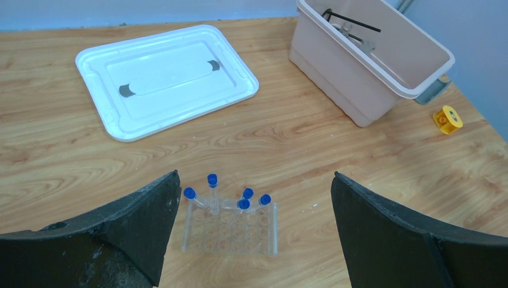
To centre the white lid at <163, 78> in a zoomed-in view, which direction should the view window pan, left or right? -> left
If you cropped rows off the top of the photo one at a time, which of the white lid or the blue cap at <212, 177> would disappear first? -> the white lid
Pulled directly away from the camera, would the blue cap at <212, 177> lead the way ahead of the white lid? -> no
